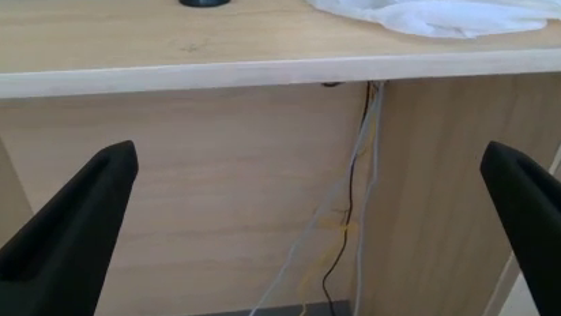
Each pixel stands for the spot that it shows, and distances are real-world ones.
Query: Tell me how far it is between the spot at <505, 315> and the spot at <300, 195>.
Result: 52.4 centimetres
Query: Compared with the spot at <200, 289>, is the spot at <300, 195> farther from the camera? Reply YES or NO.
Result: NO
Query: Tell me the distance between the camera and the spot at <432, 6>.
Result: 35.3 centimetres
